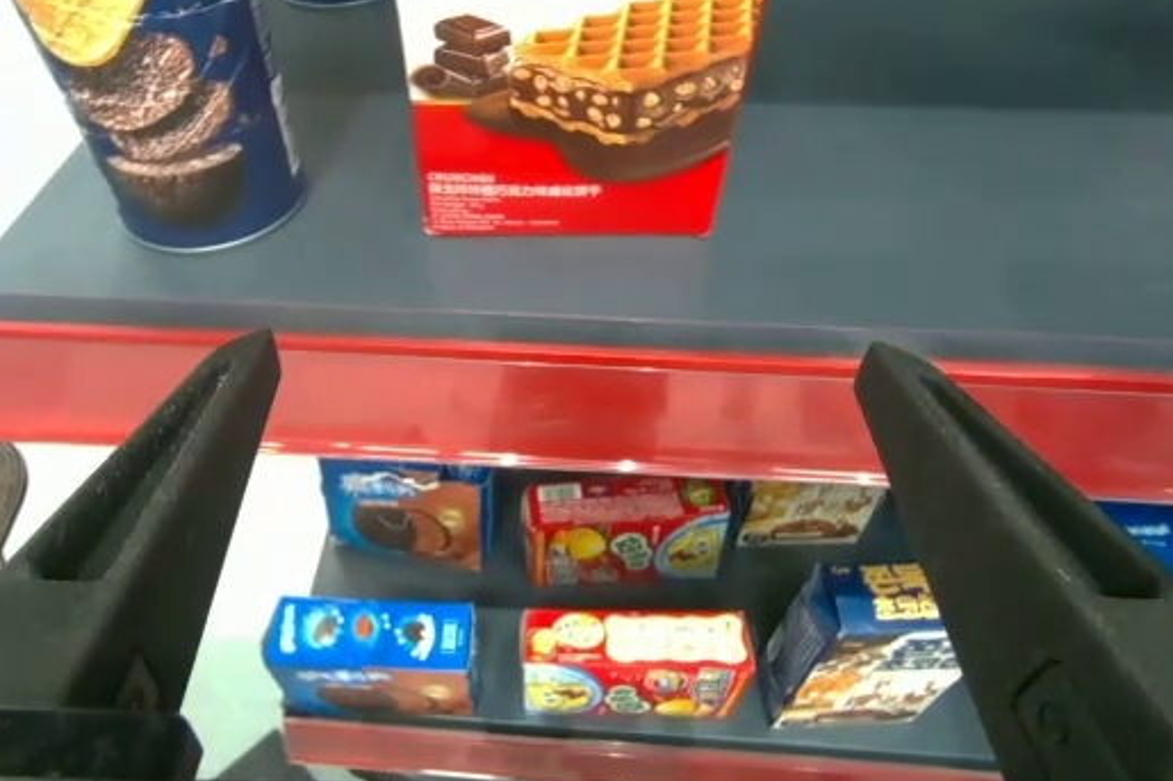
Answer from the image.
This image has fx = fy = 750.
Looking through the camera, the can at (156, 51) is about 8 inches away.
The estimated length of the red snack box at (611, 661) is 6 inches.
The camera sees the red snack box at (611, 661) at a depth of 19 inches.
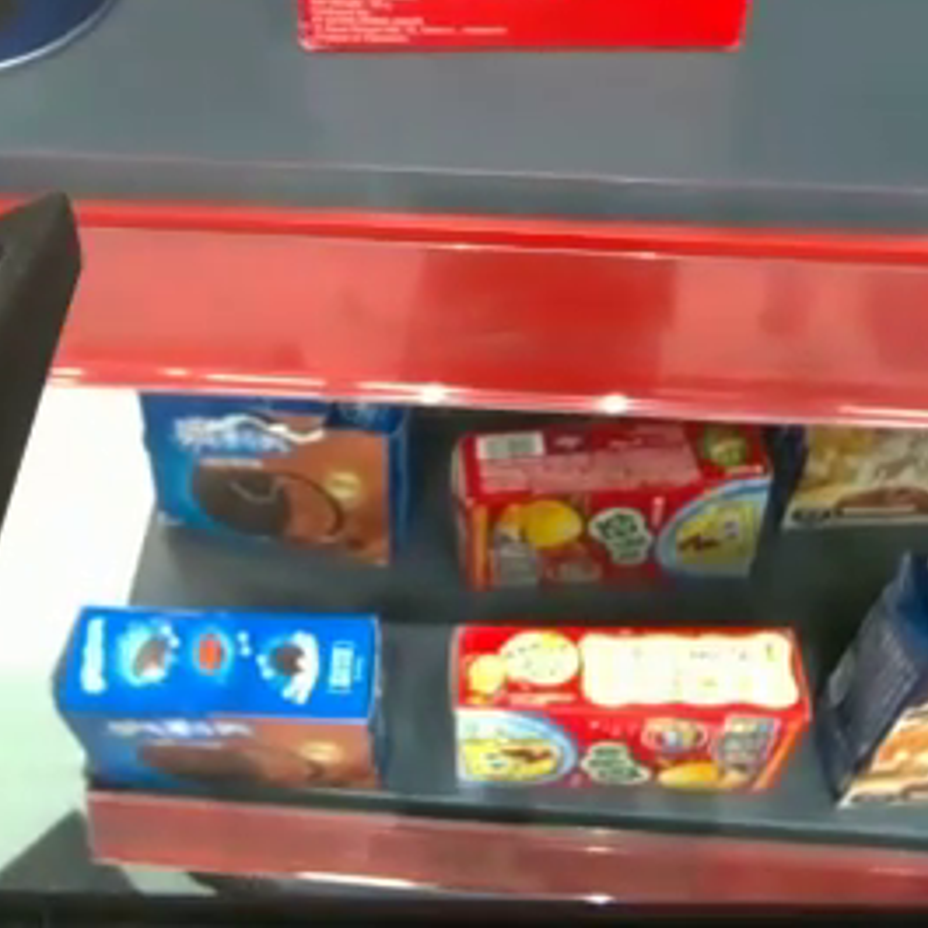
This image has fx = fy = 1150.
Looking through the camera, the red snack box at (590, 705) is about 19 inches away.
